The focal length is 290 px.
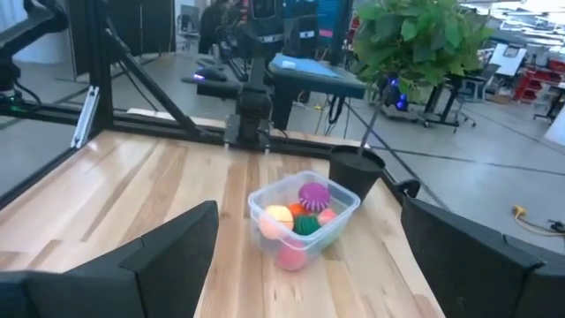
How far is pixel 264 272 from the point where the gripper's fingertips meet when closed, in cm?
34.3

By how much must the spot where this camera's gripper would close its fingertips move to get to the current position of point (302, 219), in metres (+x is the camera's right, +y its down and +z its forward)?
(0.020, 0.076, 0.351)

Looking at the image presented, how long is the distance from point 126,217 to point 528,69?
6.728m

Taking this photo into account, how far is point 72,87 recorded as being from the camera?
3209 mm

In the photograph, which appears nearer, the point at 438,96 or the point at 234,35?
the point at 234,35

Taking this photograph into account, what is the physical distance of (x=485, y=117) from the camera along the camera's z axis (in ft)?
17.283

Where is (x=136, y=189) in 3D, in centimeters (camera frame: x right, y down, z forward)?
(-27.1, 5.4, 53.1)

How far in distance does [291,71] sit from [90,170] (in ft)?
2.506

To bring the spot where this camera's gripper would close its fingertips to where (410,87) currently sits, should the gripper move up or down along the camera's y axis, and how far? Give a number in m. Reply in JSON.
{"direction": "up", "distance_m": 0.139}

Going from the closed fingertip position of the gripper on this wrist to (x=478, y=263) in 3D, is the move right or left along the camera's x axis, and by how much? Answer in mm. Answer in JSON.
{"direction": "right", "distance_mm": 37}

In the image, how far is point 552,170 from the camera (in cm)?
376.0

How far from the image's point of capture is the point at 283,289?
0.399 metres

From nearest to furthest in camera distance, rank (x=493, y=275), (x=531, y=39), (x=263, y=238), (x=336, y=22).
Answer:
1. (x=493, y=275)
2. (x=263, y=238)
3. (x=336, y=22)
4. (x=531, y=39)

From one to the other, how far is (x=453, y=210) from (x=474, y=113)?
3.906 metres

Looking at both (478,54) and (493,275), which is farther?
(478,54)

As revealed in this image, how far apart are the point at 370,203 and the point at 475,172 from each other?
10.451 feet

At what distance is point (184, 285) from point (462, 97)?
19.722 ft

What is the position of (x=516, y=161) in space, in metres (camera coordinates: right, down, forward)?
(3.114, 0.012, 3.818)

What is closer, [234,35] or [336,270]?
[336,270]

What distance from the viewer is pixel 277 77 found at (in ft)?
3.546

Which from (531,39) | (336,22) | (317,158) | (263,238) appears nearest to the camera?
(263,238)

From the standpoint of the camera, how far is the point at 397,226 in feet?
1.921

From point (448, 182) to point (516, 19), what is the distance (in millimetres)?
3845

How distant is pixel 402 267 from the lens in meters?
0.483

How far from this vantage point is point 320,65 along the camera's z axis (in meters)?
1.381

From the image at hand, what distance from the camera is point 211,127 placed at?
802 mm

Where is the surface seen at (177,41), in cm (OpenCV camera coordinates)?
(-174.8, -194.9, 472.9)
